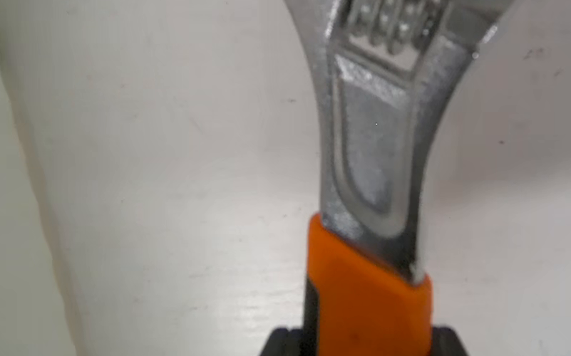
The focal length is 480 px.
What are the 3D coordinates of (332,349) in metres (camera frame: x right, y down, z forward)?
(0.008, 0.023, 0.077)

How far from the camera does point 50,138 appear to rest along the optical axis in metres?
0.165

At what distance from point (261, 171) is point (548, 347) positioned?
0.103 metres

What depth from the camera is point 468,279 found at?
0.150 metres

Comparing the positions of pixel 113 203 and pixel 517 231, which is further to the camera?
pixel 113 203

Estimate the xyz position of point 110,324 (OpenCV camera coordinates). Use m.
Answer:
(-0.056, 0.043, 0.179)

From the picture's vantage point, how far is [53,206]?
0.171 metres

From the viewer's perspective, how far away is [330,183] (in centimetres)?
7.5

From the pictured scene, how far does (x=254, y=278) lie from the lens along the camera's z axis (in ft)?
0.539

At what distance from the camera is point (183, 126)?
0.155m

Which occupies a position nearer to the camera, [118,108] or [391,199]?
[391,199]

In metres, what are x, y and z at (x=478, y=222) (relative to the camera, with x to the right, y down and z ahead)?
(0.060, 0.012, 0.145)

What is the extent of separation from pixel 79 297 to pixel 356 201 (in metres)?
0.134

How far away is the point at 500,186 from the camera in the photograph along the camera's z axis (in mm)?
141

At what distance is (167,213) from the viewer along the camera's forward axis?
0.539 ft

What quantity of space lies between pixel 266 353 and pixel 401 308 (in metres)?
0.022

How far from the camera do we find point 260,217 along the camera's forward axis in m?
0.158

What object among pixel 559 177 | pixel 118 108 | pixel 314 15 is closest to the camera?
pixel 314 15

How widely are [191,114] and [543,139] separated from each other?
0.107 meters

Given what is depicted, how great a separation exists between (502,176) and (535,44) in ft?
0.125

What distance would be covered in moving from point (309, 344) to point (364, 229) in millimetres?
19

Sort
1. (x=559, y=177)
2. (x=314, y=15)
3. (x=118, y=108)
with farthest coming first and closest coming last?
(x=118, y=108)
(x=559, y=177)
(x=314, y=15)

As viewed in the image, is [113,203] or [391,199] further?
[113,203]
